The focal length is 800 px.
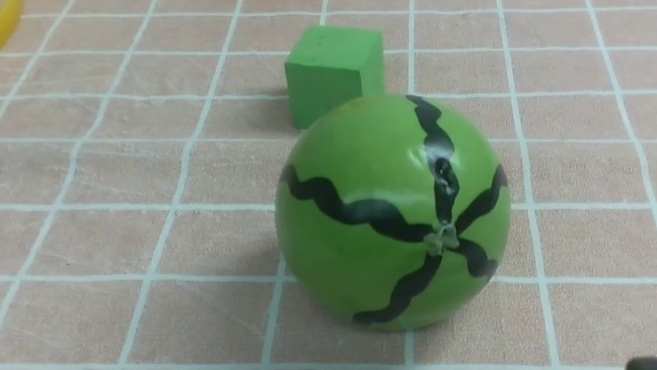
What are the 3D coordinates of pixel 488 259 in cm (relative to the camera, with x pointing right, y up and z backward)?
(4.9, -2.3, -24.2)

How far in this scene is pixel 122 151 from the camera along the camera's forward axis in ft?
1.194

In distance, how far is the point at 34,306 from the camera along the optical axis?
297 mm

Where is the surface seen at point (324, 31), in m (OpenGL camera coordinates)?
(-0.001, 0.069, -0.367)

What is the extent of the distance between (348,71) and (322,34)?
0.112ft

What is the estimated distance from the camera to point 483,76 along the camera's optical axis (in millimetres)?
387

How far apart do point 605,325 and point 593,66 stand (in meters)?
0.163

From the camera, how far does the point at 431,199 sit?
227mm

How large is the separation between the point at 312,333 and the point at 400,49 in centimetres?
18.6

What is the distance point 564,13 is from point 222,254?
0.235m

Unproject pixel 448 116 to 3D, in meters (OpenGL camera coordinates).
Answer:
(0.037, 0.021, -0.247)

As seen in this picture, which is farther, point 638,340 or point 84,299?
point 84,299

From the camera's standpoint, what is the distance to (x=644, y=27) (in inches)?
16.20

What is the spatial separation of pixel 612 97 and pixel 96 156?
23.4cm

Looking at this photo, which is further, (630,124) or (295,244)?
(630,124)

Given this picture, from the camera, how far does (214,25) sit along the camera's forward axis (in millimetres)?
445

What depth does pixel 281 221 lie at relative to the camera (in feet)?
0.823

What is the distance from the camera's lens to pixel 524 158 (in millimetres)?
338

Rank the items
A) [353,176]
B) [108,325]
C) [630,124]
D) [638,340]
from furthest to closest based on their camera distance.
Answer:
[630,124] → [108,325] → [638,340] → [353,176]

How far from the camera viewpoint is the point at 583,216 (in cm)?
30.9

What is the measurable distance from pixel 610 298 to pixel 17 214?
234 mm

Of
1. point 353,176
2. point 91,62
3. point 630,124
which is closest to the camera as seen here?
point 353,176

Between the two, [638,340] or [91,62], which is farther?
[91,62]
